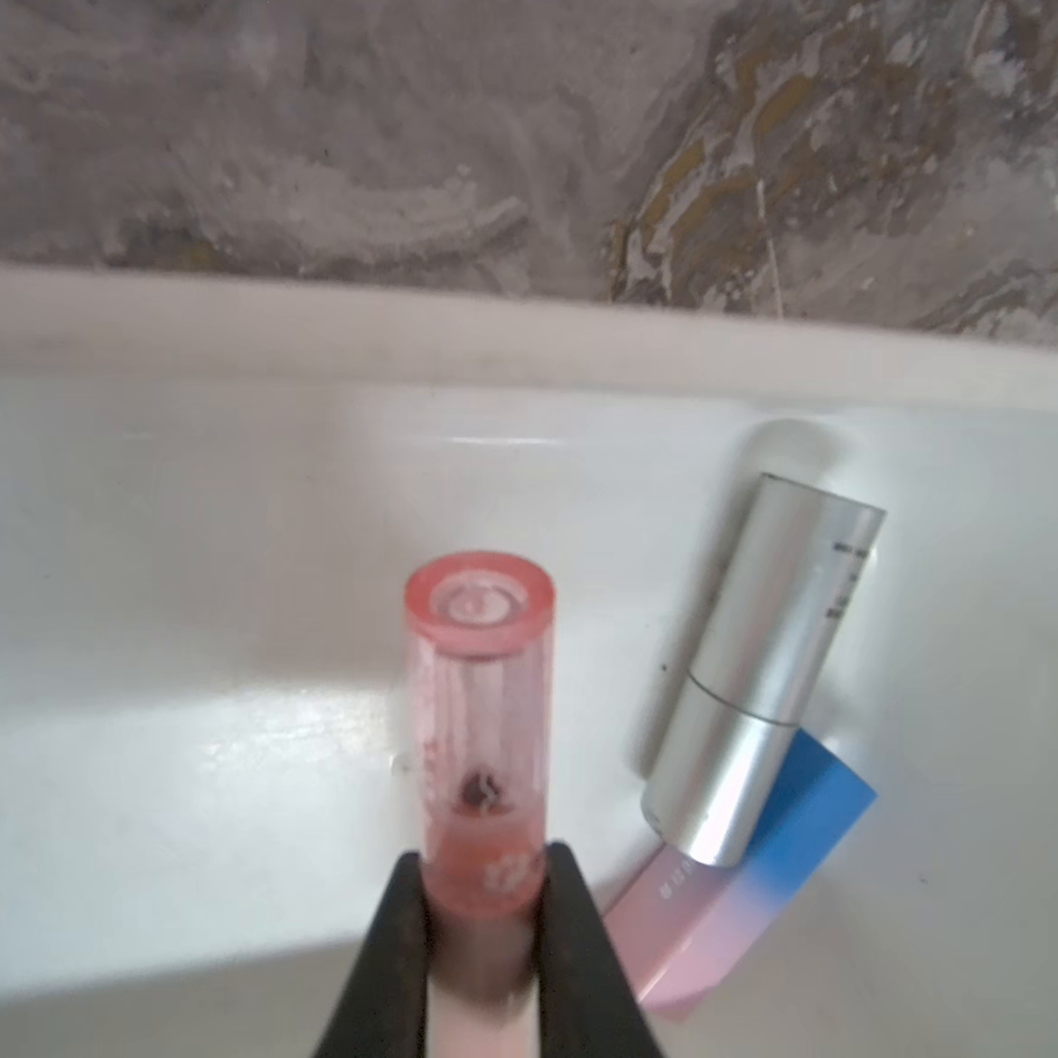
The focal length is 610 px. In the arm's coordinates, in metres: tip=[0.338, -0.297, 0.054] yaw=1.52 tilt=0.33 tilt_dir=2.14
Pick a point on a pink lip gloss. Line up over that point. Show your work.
Pink lip gloss: pixel (490, 815)
Where the gripper would land: (483, 872)
Gap right in the picture: about -0.003 m
Gap up in the picture: about 0.022 m
Picture right, in the arm's axes = (cos(yaw), sin(yaw)) = (cos(1.52), sin(1.52)) = (0.051, 0.999)
Picture up, in the arm's axes = (-sin(yaw), cos(yaw)) = (-0.999, 0.051)
Move = gap right * picture right + gap up * picture up = -0.003 * (0.051, 0.999) + 0.022 * (-0.999, 0.051) = (-0.022, -0.002) m
Target = tip + move = (0.338, -0.297) + (-0.022, -0.002) = (0.316, -0.299) m
Length of the move = sqrt((-0.022)^2 + (-0.002)^2) = 0.022 m
Lined up already (within 0.02 m)? 0.022 >= 0.02, so no
